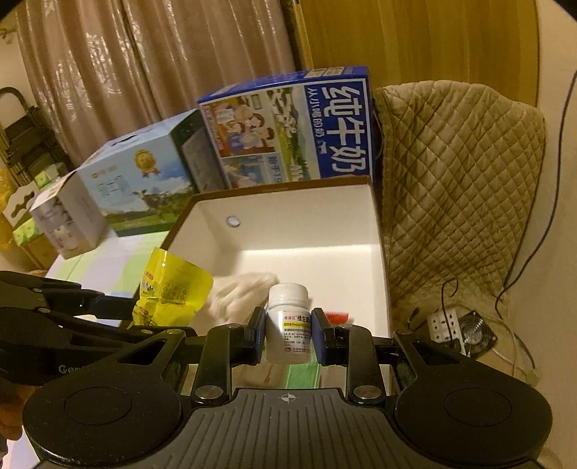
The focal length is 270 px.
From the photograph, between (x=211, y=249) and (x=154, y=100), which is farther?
(x=154, y=100)

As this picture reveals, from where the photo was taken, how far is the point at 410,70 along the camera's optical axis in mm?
368

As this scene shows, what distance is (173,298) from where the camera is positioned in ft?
0.590

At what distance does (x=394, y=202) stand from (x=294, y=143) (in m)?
0.223

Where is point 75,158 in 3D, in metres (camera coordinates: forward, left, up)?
(1.420, 1.531, 0.662)

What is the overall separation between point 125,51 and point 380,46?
1352mm

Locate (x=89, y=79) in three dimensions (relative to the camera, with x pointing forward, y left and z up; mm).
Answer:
(1025, 1170, 1008)

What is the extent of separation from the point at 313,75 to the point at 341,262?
27.9 centimetres

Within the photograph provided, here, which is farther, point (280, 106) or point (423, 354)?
point (280, 106)

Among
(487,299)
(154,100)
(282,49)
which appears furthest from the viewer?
(154,100)

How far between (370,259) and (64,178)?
709mm

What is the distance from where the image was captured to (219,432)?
0.044 metres

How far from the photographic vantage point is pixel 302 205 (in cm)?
35.3

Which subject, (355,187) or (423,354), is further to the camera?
(355,187)

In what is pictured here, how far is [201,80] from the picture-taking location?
112.2 cm

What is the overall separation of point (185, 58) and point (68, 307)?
53.24 inches

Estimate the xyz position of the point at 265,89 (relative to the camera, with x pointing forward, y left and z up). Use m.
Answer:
(0.353, 0.034, 0.240)

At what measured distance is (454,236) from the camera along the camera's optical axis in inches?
20.66

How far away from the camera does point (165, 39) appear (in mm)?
939

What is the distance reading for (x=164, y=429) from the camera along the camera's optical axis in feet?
0.138

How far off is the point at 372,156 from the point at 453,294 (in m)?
0.431

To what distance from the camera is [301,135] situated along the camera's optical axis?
1.300 ft

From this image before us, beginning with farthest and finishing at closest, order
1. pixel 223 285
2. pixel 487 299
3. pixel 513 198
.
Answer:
pixel 487 299 > pixel 513 198 > pixel 223 285
